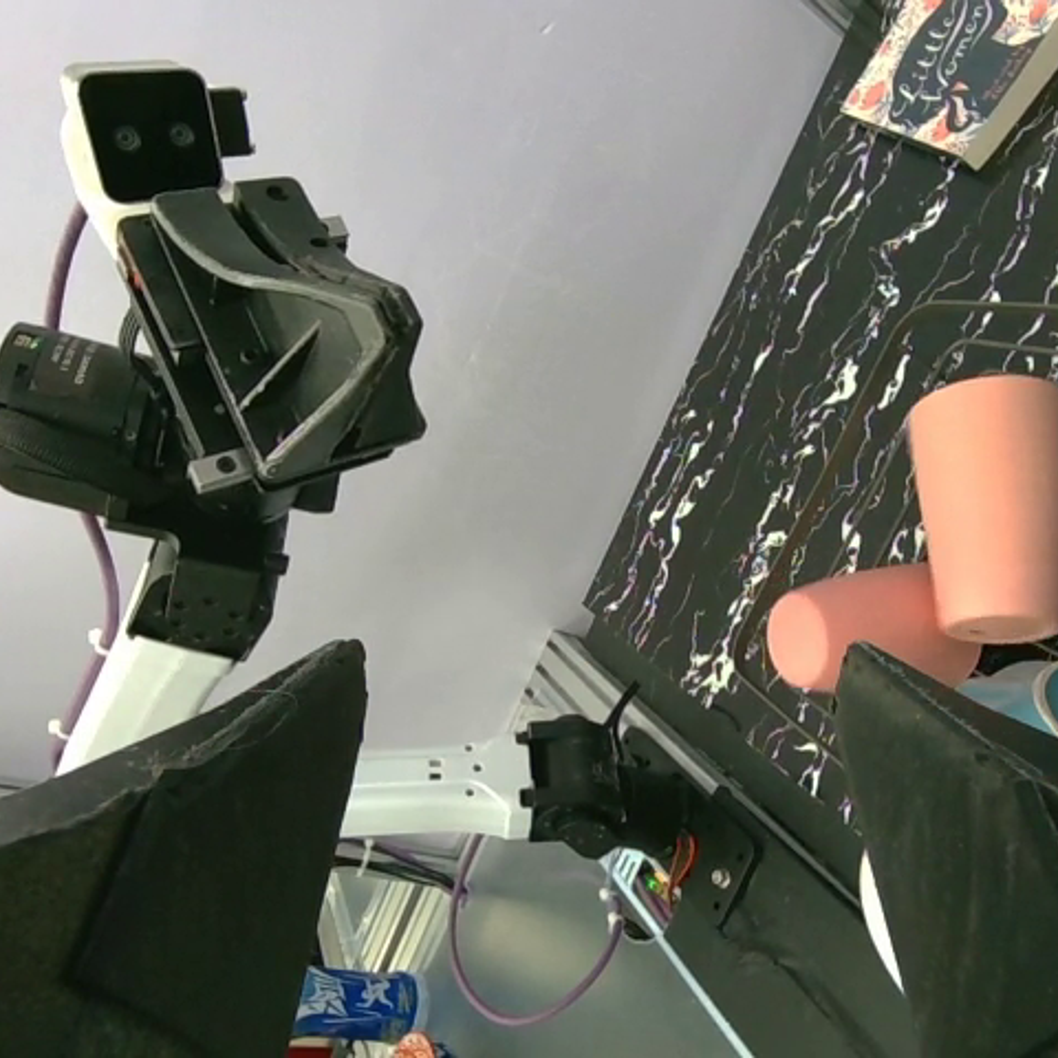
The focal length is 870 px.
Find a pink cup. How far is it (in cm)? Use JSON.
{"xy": [884, 607], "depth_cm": 47.2}
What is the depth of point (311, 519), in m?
0.81
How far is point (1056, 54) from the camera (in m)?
0.62
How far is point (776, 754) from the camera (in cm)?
63.4
